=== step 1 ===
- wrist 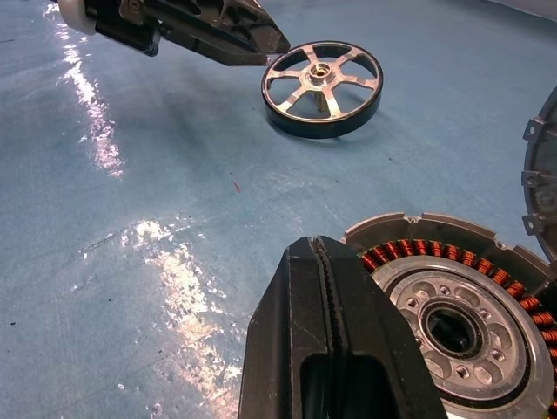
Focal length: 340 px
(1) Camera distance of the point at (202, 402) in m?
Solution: 0.121m
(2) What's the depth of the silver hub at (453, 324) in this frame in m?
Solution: 0.121m
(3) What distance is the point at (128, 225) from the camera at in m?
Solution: 0.175m
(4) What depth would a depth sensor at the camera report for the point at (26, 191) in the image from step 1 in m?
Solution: 0.190m
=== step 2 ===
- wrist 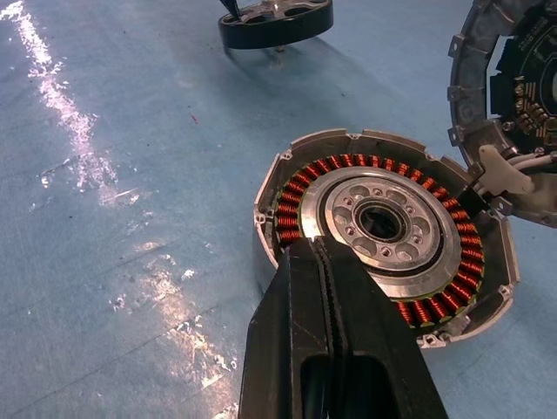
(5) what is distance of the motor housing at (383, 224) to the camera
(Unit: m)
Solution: 0.138m
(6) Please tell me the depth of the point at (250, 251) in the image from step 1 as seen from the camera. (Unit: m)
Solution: 0.168m
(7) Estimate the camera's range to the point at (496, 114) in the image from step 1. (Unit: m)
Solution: 0.274m
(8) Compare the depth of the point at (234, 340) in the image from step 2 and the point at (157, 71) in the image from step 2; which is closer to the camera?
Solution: The point at (234, 340) in the image from step 2
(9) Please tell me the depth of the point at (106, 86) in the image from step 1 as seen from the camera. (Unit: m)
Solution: 0.276m
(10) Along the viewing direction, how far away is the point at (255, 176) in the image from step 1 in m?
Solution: 0.206m
